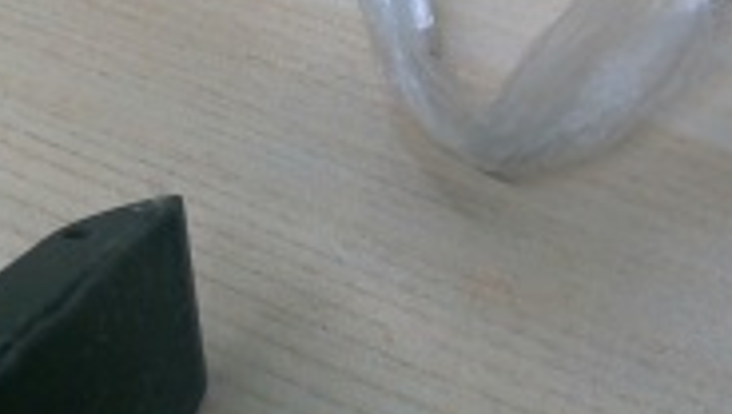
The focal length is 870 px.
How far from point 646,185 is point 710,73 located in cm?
1.9

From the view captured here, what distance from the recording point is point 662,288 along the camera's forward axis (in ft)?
0.323

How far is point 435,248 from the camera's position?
0.348 ft

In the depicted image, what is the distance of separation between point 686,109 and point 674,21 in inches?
0.51

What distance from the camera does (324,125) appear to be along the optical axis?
0.116 meters

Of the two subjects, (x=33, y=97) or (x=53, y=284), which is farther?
(x=33, y=97)

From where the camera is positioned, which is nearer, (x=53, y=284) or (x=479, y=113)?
(x=53, y=284)

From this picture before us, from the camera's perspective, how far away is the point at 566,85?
110mm

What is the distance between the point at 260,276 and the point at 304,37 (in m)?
0.035

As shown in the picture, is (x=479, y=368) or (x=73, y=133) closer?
(x=479, y=368)

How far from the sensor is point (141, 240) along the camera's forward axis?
76 mm

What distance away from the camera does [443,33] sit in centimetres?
11.9

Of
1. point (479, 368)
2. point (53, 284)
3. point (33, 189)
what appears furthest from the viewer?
point (33, 189)

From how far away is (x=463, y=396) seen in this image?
0.098m

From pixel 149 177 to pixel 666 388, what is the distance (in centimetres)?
6.9

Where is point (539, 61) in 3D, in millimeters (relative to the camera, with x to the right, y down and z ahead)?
(23, -19, 113)

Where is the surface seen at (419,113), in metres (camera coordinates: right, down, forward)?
(0.007, -0.012, 0.113)

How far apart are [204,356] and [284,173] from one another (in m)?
0.024

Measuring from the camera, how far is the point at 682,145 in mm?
105

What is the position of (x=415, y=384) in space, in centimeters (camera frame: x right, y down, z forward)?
(0.6, 2.0, 10.0)

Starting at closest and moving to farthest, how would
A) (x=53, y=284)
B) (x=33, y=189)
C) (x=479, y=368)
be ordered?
1. (x=53, y=284)
2. (x=479, y=368)
3. (x=33, y=189)

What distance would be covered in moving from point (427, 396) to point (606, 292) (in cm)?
2.4

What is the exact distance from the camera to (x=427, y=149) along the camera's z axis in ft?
0.367
